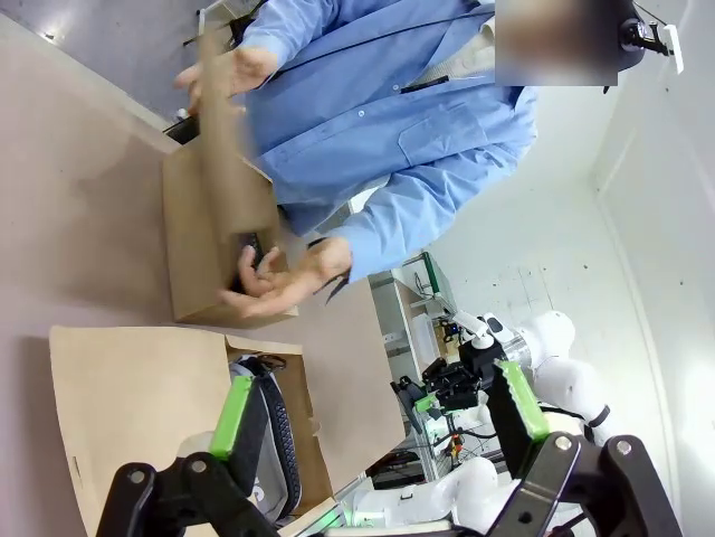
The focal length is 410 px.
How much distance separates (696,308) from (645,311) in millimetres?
764

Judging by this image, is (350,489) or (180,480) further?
(350,489)

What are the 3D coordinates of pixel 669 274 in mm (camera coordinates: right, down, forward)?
(2262, 2, 2319)

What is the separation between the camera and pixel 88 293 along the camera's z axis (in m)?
0.355

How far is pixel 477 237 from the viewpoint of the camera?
352.4 centimetres

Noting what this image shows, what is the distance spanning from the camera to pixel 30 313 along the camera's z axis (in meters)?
0.282

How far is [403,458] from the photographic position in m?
2.235

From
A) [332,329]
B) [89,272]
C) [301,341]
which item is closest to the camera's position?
[89,272]

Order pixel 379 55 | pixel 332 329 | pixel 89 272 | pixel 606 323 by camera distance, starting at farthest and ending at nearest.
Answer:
pixel 606 323, pixel 332 329, pixel 379 55, pixel 89 272

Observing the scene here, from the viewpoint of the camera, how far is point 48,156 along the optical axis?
33.4 cm

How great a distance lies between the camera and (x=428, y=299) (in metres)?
2.309

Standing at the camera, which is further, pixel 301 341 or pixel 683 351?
pixel 683 351

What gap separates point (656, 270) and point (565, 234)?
0.918 meters

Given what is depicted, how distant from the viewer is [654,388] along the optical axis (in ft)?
8.576

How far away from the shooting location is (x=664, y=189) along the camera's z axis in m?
2.165

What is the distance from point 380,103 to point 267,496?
58.9cm

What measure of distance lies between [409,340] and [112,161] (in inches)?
69.07

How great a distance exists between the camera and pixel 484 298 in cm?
336.6

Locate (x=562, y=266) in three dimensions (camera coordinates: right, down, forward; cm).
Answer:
(176.1, -6.5, 317.8)

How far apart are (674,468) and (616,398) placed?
0.891 m

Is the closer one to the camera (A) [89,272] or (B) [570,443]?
(B) [570,443]

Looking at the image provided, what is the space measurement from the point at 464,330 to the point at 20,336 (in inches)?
26.56

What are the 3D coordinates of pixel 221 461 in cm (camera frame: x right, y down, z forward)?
(-3.5, 4.8, 9.2)
